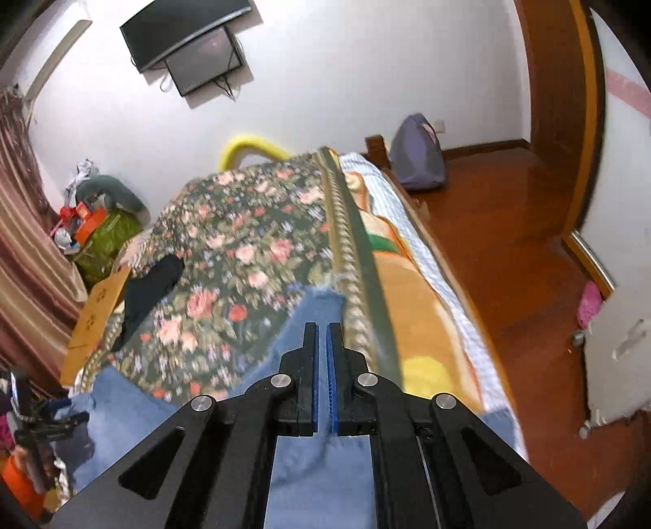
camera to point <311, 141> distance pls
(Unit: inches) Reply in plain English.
Relative to the camera, point <311, 141> sits at a depth of 56.4 in.
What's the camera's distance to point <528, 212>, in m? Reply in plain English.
Measured from the camera, point <528, 212> is 1.006 m away.
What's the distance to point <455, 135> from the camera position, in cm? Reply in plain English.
The camera is separated from point <455, 135> by 142.8 cm.
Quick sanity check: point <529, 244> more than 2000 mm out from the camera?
No.
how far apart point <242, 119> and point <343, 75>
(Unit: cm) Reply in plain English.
The segment joining point <242, 119> and point <343, 75> has a length of 65.7 cm.
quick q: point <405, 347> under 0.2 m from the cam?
No.
